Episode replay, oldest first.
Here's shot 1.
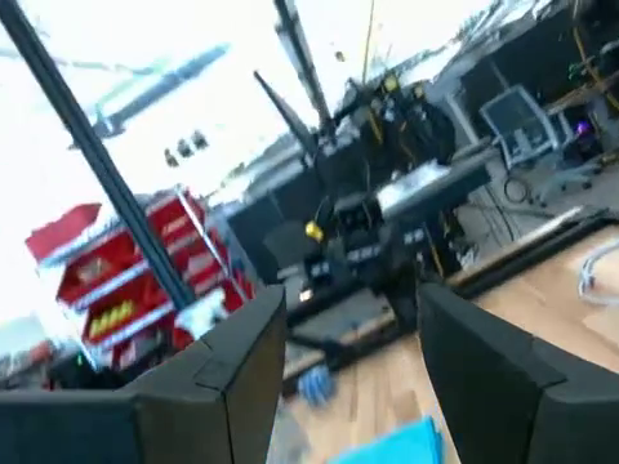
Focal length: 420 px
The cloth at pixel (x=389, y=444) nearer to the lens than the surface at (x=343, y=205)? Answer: yes
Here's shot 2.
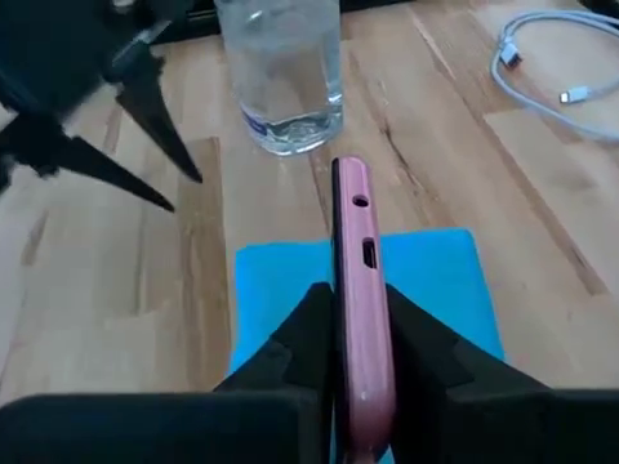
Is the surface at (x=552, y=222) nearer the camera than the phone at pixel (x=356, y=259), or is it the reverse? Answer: the phone at pixel (x=356, y=259)
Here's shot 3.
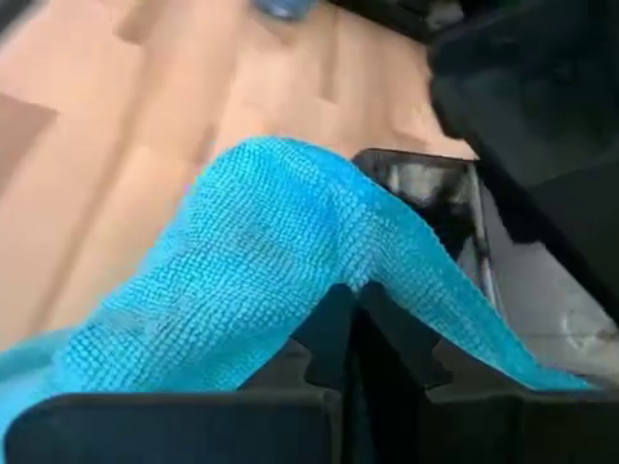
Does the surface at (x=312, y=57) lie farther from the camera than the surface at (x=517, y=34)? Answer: yes
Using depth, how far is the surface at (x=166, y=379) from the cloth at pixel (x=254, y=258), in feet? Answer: roughly 0.1 ft
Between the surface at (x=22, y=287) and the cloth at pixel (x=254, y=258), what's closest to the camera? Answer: the cloth at pixel (x=254, y=258)
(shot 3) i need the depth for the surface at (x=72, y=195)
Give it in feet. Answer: roughly 0.7 ft
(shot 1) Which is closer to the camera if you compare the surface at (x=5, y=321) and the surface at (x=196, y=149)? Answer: the surface at (x=5, y=321)
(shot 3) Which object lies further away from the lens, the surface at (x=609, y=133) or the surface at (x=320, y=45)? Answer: the surface at (x=320, y=45)
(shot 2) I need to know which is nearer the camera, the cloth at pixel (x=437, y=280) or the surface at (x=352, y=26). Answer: the cloth at pixel (x=437, y=280)
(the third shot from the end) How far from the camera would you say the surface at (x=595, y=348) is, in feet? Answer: roughly 1.4 ft
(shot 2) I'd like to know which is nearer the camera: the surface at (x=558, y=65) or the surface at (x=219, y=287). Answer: the surface at (x=219, y=287)
